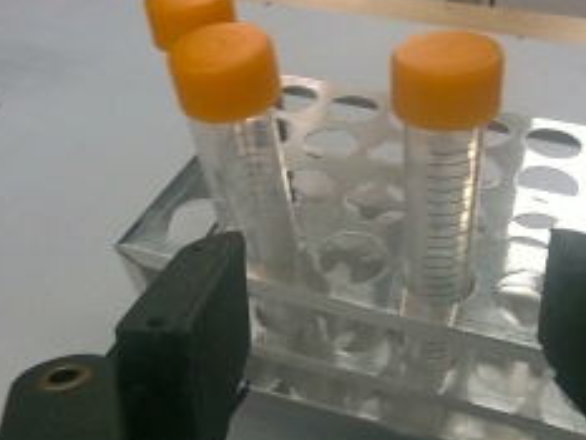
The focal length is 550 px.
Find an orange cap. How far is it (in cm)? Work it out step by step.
Location: (448, 64)
Endpoints: (393, 80), (501, 80)
Span in the image = 501 - 393 = 108 px
True span ≈ 1.9 cm
Depth = focal length × true span / span in the image = 550 × 1.9 / 108 = 9.7 cm
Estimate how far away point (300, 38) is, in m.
0.396
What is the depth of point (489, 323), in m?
0.132
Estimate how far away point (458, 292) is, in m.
0.135
